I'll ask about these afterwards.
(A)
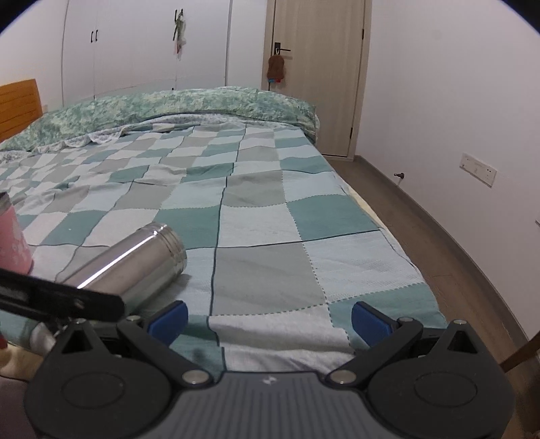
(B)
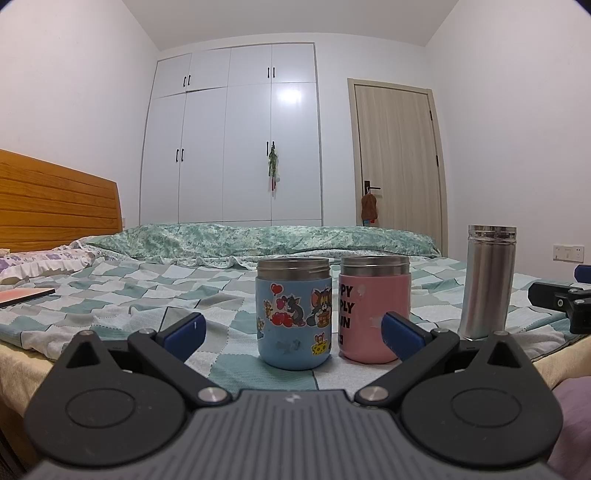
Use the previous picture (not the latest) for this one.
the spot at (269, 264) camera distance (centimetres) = 26.1
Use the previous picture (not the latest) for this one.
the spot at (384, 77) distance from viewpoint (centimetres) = 156.8
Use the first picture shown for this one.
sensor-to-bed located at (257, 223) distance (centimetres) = 32.8
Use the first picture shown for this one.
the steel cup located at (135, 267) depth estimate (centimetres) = 18.5
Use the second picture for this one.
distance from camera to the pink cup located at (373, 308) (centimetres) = 26.3
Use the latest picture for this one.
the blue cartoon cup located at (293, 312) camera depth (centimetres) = 25.8
